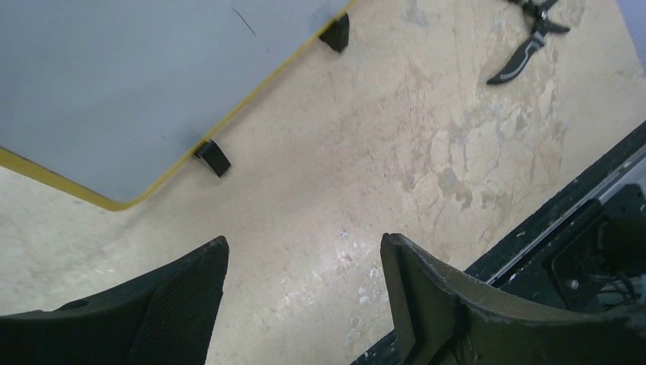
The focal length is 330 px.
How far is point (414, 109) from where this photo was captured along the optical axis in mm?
314

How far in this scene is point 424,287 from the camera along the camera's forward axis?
9.0cm

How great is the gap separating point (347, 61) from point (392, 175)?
0.361 ft

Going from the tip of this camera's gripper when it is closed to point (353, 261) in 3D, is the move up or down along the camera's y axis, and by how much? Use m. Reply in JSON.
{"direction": "down", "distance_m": 0.040}

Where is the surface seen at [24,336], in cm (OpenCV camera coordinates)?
(-4.3, 2.1, 4.6)

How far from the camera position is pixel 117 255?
216 millimetres

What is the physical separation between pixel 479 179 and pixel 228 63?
26.5cm

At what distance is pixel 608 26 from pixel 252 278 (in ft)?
1.84

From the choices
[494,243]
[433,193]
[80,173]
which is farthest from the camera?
[494,243]

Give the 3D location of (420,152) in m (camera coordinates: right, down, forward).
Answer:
(0.088, -0.031, 0.312)

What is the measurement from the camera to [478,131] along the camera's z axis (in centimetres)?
34.1

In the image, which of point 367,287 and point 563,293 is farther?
point 563,293

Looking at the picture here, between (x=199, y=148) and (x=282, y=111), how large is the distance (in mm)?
76

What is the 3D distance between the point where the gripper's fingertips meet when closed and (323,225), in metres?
0.12

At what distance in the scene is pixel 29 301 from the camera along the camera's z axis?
19.7 cm

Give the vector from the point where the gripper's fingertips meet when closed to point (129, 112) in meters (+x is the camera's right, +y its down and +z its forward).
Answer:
(-0.093, -0.061, 0.017)

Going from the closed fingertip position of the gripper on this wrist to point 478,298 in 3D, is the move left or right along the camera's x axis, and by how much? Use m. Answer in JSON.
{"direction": "right", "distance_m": 0.045}

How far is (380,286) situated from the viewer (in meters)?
0.28

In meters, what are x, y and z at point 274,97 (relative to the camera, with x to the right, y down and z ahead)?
(-0.043, -0.071, 0.264)

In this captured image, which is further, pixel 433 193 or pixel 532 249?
pixel 532 249

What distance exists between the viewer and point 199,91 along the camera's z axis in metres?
0.20

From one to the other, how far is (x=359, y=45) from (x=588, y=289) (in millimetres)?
363

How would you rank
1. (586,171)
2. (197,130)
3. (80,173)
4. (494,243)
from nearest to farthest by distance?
(80,173) → (197,130) → (494,243) → (586,171)

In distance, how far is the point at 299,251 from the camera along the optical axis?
0.26m

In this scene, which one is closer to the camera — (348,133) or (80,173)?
(80,173)

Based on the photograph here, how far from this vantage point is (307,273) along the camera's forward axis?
0.26 meters
